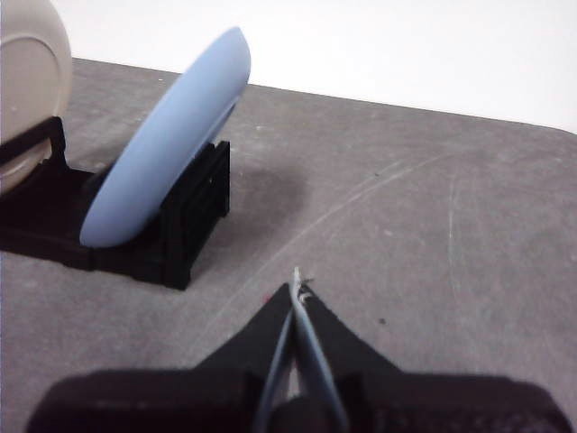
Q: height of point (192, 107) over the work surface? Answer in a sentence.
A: Its height is 15.0 cm.
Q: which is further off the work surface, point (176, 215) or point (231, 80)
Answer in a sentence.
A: Point (231, 80) is higher.
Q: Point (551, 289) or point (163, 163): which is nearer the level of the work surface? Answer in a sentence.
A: Point (551, 289) is lower.
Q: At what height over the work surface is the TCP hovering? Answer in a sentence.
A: The tips are 13.8 cm up.
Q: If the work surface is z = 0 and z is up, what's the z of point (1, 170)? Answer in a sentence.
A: It's 5.2 cm up.
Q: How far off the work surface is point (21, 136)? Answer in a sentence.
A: It's 7.4 cm up.
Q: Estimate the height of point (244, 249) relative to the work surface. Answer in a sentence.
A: It's 0.0 cm up.
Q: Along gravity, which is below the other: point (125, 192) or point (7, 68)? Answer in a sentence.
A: Point (125, 192) is lower.
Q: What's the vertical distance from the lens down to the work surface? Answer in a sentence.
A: It's 23.5 cm up.
